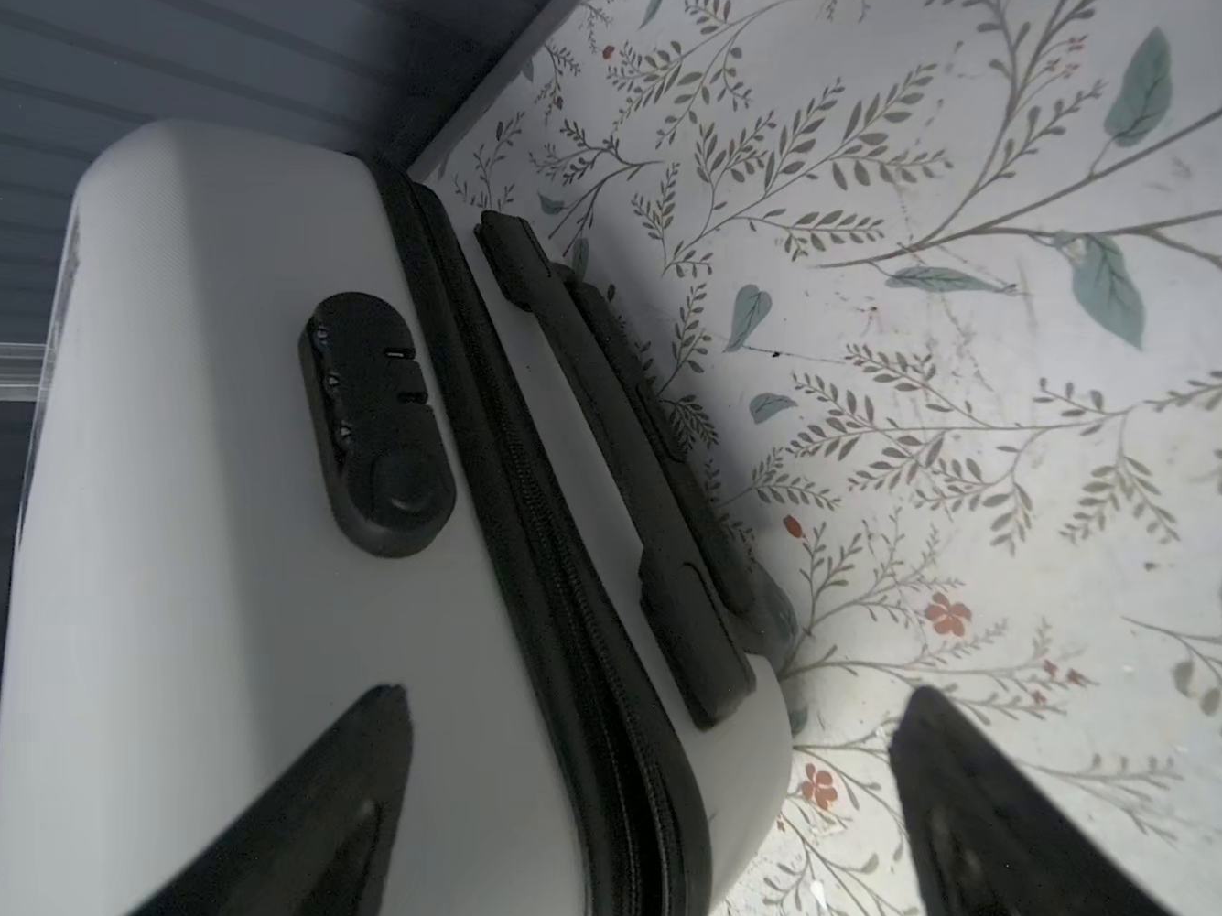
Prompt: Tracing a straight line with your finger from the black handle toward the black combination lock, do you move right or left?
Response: left

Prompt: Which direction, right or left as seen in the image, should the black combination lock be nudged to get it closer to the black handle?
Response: right

